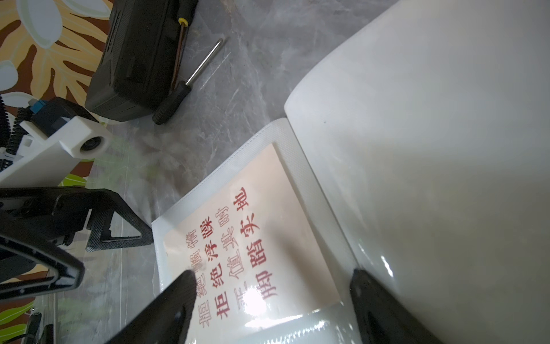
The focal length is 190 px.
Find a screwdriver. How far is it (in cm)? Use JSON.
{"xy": [165, 111], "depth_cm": 20.6}
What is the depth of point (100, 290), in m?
0.257
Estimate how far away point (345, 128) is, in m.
0.091
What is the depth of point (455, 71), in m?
0.071
